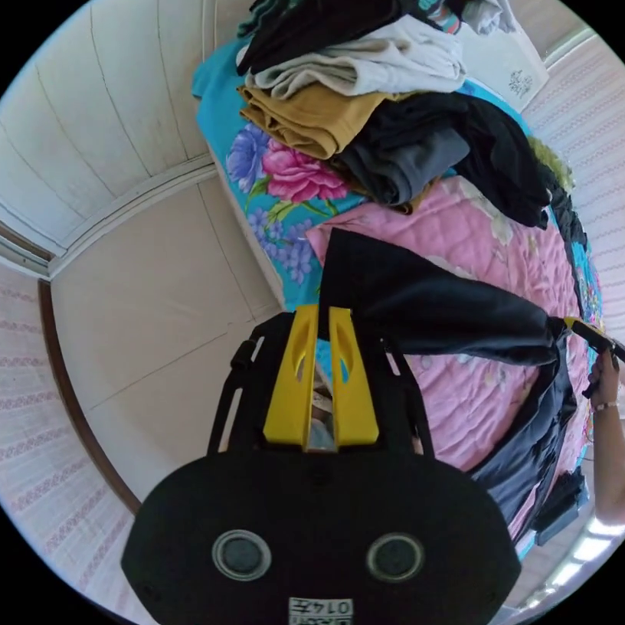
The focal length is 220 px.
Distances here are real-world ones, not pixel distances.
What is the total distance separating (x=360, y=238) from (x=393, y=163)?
0.448 feet

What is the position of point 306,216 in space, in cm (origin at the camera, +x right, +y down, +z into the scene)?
(-1.2, -17.0, 35.9)

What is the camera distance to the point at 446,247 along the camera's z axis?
354 mm

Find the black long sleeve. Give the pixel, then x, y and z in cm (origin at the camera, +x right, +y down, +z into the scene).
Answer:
(433, 305), at (19.4, -1.1, 31.2)

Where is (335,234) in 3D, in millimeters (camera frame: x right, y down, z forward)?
(34, -122, 323)

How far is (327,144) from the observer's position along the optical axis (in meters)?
0.261

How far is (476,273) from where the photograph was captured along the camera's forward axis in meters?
0.362

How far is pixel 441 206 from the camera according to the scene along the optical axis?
1.203 feet

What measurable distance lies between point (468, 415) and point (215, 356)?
1069mm

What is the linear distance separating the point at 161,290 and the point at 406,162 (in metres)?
1.194

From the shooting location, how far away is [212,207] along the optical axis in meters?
1.070

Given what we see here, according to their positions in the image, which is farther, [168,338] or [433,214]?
[168,338]

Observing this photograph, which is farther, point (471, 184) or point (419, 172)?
point (471, 184)

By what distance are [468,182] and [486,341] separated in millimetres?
409

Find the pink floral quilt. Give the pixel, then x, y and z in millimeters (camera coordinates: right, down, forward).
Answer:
[485, 390], at (374, 175, 357)

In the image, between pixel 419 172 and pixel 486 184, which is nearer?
pixel 419 172

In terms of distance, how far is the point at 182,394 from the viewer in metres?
0.972

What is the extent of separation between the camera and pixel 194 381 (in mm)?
995

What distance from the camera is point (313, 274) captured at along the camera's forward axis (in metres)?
0.370
